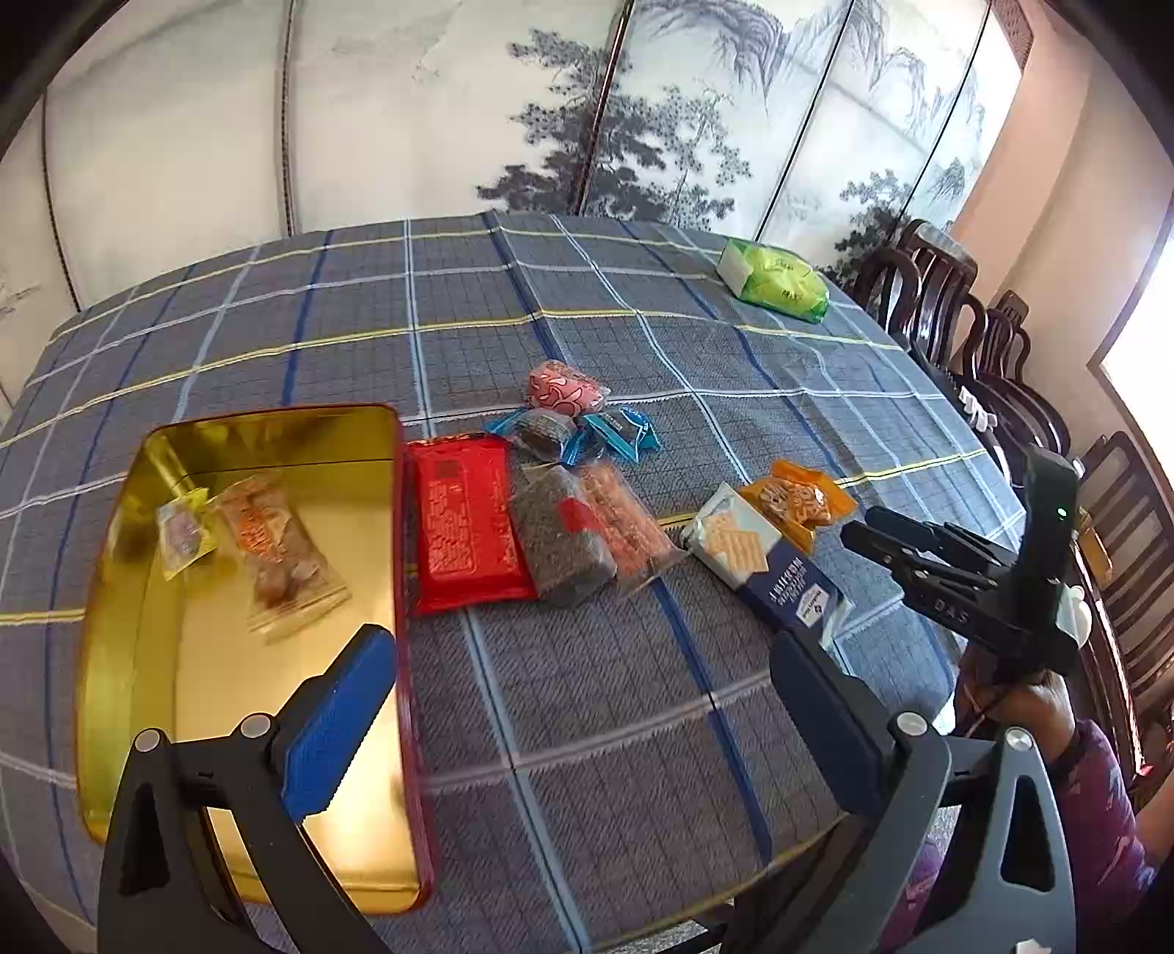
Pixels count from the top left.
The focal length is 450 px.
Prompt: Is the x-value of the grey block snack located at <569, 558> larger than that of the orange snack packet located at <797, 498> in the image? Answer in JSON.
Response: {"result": "no"}

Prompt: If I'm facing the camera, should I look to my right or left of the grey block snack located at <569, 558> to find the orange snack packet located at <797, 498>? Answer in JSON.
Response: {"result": "left"}

